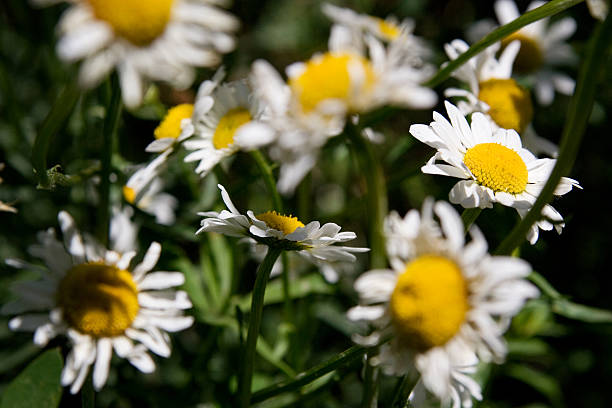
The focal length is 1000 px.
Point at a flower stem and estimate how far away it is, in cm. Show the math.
Pixel: (569, 129)
Edge pixels: (509, 253), (611, 13)
Apparent span = √((611 − 509)² + (253 − 13)²) = 261 px
Real span ≈ 5.0 cm
Distance = focal length × real span ÷ apparent span = 1000 × 5.0 ÷ 261 = 19.2 cm
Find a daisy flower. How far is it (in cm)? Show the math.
Pixel: (336, 95)
Edge pixels: (274, 127), (412, 53)
Apparent span = √((412 − 274)² + (127 − 53)²) = 157 px
Real span ≈ 3.0 cm
Distance = focal length × real span ÷ apparent span = 1000 × 3.0 ÷ 157 = 19.1 cm
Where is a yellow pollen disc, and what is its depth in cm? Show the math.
Pixel: (429, 302)
Edge pixels: (417, 349), (440, 256)
Apparent span = √((440 − 417)² + (349 − 256)²) = 96 px
Real span ≈ 1.8 cm
Distance = focal length × real span ÷ apparent span = 1000 × 1.8 ÷ 96 = 18.8 cm
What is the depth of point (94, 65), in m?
0.18
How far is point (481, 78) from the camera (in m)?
0.28
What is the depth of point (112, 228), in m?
0.27
